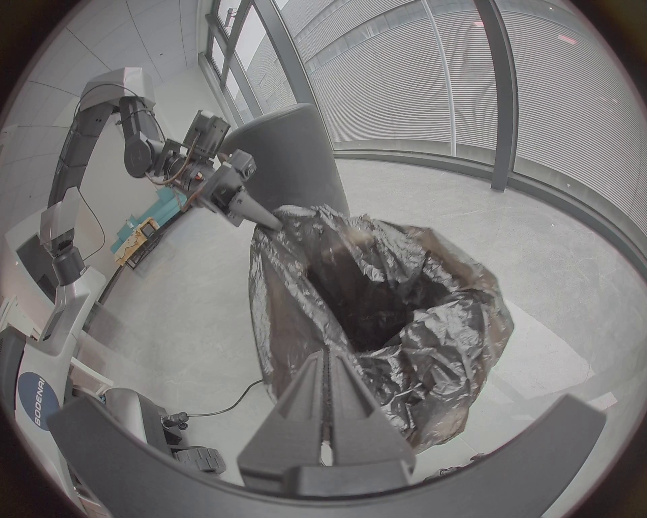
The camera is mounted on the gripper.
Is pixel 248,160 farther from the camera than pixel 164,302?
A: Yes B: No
B
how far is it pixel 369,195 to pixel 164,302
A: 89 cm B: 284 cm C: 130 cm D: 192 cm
C
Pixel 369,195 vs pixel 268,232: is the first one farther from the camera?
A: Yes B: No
A
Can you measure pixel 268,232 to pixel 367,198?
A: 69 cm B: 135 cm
A
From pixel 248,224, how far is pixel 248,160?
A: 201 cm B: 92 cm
B
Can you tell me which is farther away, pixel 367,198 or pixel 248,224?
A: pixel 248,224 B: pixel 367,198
A
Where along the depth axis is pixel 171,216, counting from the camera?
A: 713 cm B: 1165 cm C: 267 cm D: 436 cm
C
